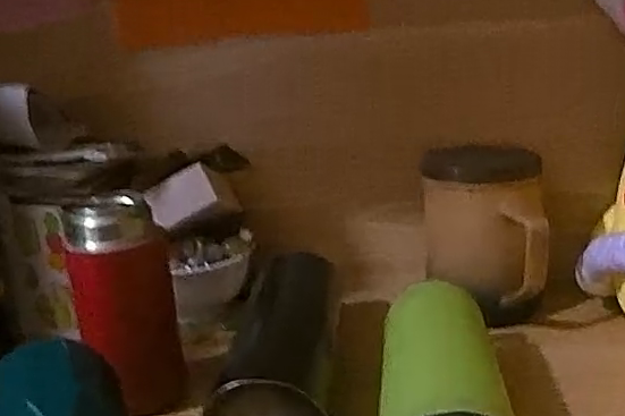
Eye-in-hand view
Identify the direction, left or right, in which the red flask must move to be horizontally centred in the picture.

right

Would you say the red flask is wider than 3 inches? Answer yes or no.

no

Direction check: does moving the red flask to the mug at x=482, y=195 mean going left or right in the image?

right

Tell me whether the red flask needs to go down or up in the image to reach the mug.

up

